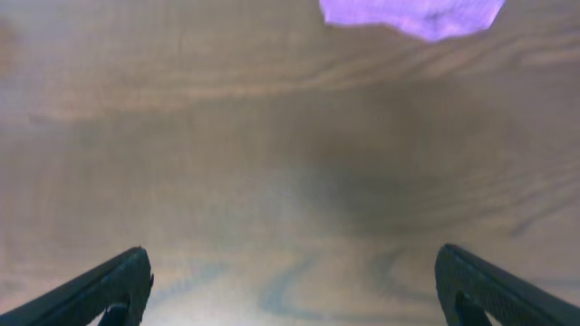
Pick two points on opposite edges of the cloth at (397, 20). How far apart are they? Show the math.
Physical span ≈ 18.2 cm
Edge pixels: (325, 20), (493, 20)
Span in pixels = 493 − 325 = 168 px
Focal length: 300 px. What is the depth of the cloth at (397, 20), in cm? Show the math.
Depth = focal length × physical span / span in pixels = 300 × 18.2 / 168 = 32.5 cm
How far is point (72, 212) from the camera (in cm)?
30.0
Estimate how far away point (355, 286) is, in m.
0.25
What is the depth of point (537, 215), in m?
0.26
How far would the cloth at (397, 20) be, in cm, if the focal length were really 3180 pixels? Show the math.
Depth = focal length × physical span / span in pixels = 3180 × 18.2 / 168 = 344.5 cm
